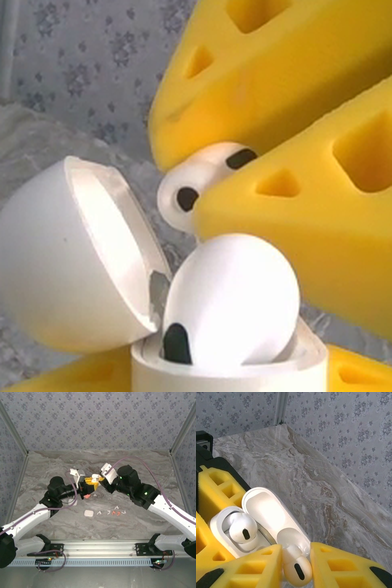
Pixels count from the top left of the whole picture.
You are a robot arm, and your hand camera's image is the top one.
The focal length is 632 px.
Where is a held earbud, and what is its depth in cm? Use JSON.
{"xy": [208, 176], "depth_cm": 8.9}
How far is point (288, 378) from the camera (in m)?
0.060
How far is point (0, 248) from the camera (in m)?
0.072
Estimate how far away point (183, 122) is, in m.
0.090
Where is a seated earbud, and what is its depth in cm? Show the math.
Position in the image: (232, 299)
Edges: (167, 302), (299, 302)
Apparent size = 299 - 167 = 132 px
Actual size ≈ 1.4 cm
Distance = focal length * actual size / apparent size = 632 * 1.4 / 132 = 6.7 cm
